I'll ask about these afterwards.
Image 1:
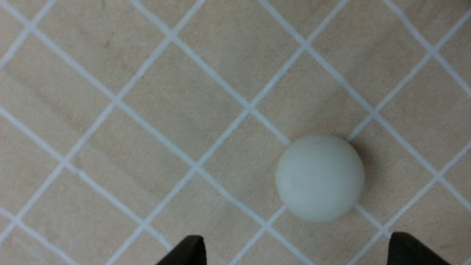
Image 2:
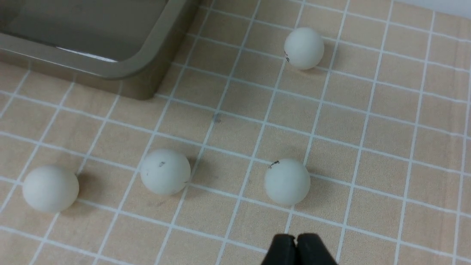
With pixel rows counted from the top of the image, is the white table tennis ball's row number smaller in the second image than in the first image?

yes

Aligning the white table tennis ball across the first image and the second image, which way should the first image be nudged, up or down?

up

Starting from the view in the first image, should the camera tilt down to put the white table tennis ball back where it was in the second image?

yes

